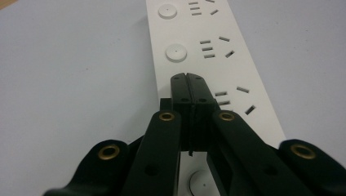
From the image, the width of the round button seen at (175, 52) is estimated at 14 mm.
